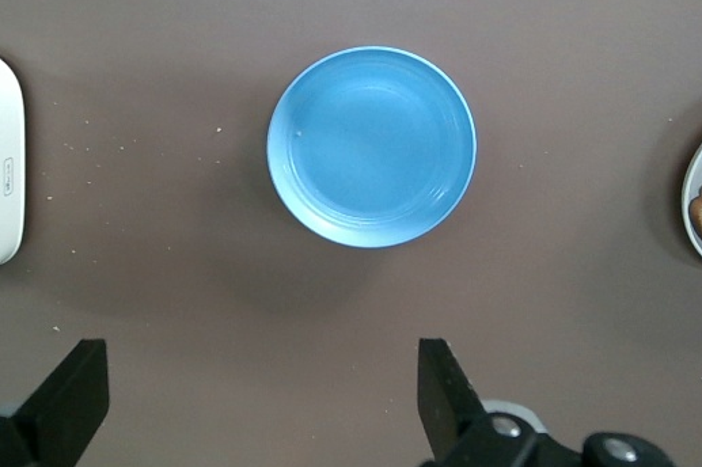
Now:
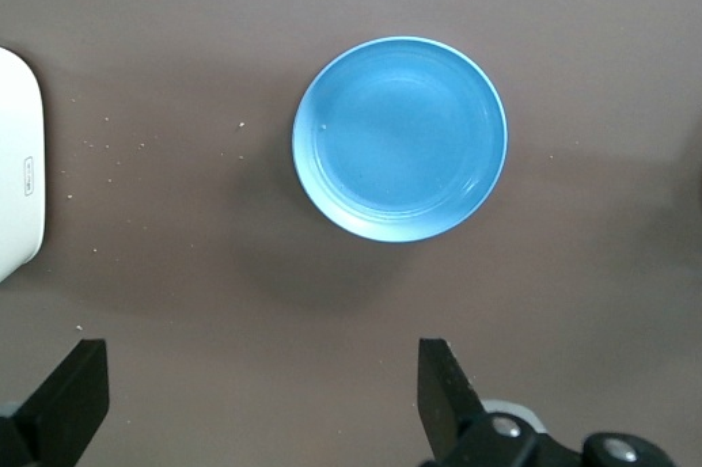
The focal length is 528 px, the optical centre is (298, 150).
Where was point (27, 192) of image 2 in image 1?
[6, 192]
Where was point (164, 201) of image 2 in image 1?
[143, 204]
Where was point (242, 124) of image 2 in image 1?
[219, 129]
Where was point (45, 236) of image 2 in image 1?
[24, 237]
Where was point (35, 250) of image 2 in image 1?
[14, 250]
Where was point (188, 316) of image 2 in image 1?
[164, 319]
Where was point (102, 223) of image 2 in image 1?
[81, 224]
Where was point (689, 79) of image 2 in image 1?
[653, 92]
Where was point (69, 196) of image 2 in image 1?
[49, 197]
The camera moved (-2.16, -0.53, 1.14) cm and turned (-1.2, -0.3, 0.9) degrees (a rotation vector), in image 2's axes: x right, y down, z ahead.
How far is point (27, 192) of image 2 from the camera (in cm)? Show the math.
Same point in image 1: (6, 192)
Lens distortion: small
Corrected for the turn = (6, 192) rotated by (1.2, 0.3, -0.9) degrees = (11, 185)
Parallax in x = 11 − 27 = -16 px
Pixels from centre = 11 − 298 = -287 px
Depth = (focal length × move right − pixels from centre × move ahead) ÷ parallax = (528 × (-2.16) − (-287) × 1.14) ÷ (-16) = (-1140.48 − (-327.18)) ÷ (-16) = -813.3 ÷ (-16) = 50.8 cm
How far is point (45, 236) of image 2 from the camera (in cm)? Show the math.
Same point in image 1: (24, 237)
Lens distortion: small
Corrected for the turn = (24, 237) rotated by (1.2, 0.3, -0.9) degrees = (30, 230)
Parallax in x = 30 − 45 = -15 px
Pixels from centre = 30 − 298 = -268 px
Depth = (focal length × move right − pixels from centre × move ahead) ÷ parallax = (528 × (-2.16) − (-268) × 1.14) ÷ (-15) = (-1140.48 − (-305.52)) ÷ (-15) = -834.96 ÷ (-15) = 55.7 cm
